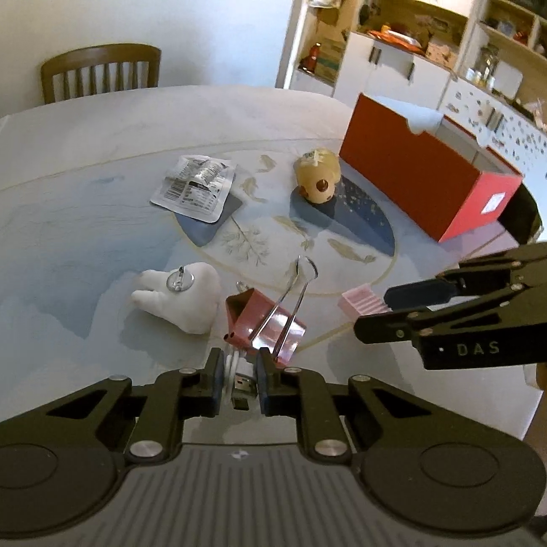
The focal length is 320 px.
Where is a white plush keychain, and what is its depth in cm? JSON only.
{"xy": [184, 297], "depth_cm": 20.0}
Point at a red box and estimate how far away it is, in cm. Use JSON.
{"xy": [451, 185], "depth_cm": 29.5}
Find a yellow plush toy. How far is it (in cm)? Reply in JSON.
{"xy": [318, 168], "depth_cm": 31.1}
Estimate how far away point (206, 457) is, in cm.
5.8
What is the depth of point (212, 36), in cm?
101.9
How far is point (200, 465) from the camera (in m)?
0.06
